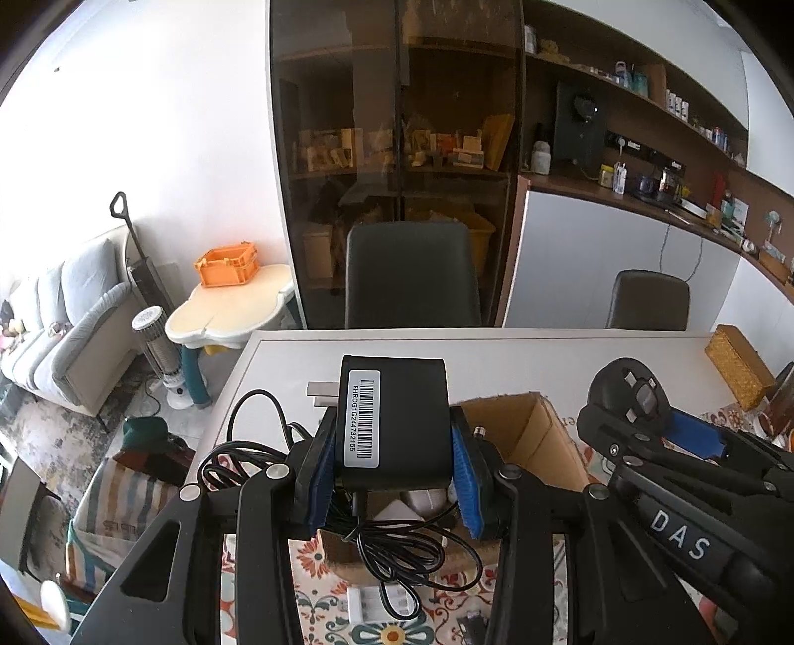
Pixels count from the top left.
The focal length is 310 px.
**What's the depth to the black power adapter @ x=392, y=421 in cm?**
10.4 cm

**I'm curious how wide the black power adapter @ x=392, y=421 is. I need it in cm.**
4.0 cm

